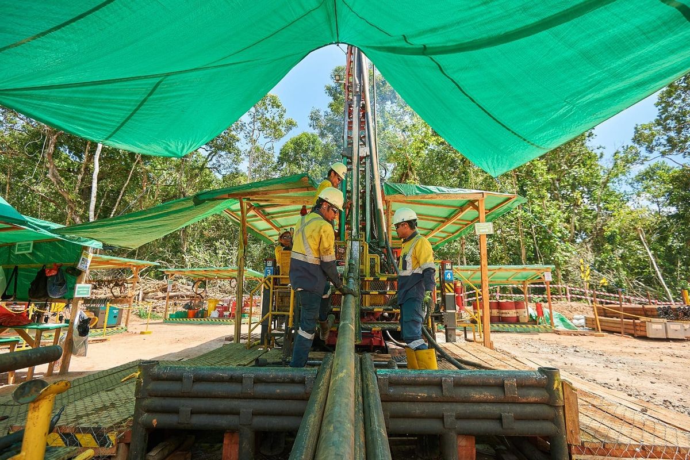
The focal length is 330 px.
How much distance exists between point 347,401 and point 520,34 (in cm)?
298

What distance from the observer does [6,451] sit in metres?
1.89

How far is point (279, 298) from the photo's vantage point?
6266 millimetres

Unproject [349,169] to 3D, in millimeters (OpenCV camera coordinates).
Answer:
(119, -1479, 8094)

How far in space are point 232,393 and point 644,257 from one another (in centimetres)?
3304

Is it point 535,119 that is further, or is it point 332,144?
point 332,144

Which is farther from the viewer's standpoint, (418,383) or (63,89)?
(63,89)

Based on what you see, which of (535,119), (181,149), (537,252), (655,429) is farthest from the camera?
(537,252)

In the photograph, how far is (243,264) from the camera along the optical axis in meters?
7.28

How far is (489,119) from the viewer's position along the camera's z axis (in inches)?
150

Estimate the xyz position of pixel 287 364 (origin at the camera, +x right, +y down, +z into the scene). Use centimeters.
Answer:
(-77, 182, 450)

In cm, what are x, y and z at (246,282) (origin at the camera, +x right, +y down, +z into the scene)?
(-808, 431, 2720)

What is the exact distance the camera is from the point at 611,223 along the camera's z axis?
2548 cm

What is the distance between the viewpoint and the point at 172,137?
4.36 meters

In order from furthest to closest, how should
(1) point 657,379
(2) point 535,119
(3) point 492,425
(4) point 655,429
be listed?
1. (1) point 657,379
2. (2) point 535,119
3. (4) point 655,429
4. (3) point 492,425

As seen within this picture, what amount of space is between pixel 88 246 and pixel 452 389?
25.9 ft

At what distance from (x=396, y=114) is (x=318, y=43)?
3560 cm

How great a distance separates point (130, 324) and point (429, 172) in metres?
20.8

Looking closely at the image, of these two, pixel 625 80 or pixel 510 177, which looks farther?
pixel 510 177

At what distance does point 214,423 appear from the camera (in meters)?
2.27

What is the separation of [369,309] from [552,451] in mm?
2850

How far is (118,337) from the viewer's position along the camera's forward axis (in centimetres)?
1305

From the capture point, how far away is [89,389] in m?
4.06
